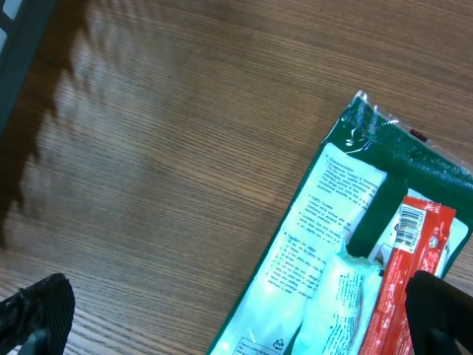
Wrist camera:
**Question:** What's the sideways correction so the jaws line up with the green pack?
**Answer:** Right by 10.9 centimetres.

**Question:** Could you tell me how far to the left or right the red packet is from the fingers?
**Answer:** Right by 12.9 centimetres.

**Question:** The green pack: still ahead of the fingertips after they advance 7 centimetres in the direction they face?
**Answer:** Yes.

